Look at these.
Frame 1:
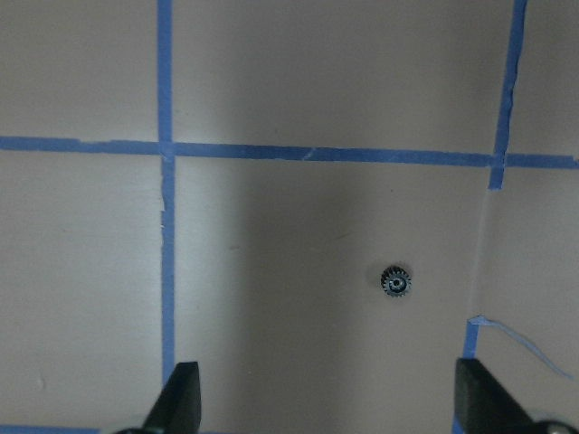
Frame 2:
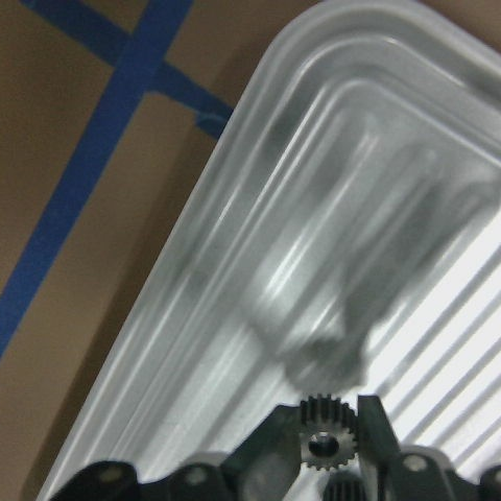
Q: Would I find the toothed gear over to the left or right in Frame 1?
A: right
